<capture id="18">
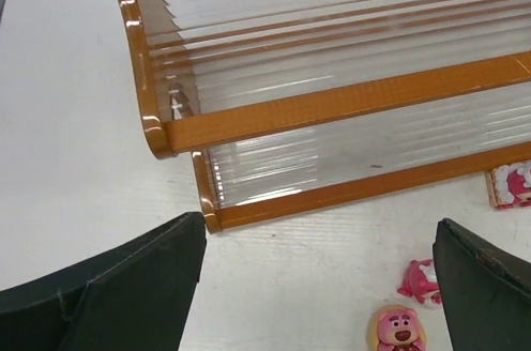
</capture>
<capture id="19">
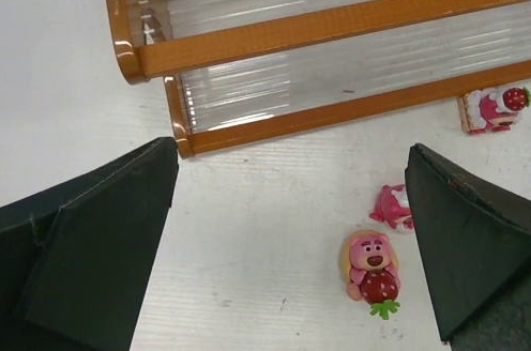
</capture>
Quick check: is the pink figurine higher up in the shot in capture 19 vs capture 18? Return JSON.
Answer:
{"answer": "yes"}
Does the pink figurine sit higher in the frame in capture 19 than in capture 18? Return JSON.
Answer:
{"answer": "yes"}
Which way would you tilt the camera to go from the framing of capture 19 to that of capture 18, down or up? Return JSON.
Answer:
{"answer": "up"}
